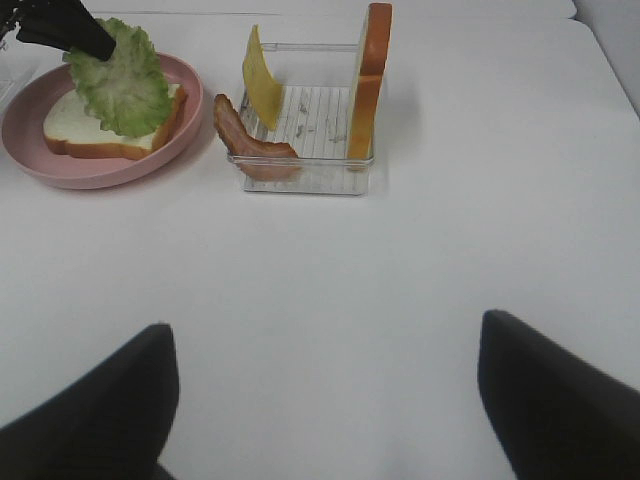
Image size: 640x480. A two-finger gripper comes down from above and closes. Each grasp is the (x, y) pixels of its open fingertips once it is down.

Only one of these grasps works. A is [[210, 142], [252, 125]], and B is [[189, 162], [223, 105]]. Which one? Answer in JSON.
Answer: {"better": "A", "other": "slips"}

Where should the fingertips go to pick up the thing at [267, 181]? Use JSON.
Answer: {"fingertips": [[289, 203], [305, 144]]}

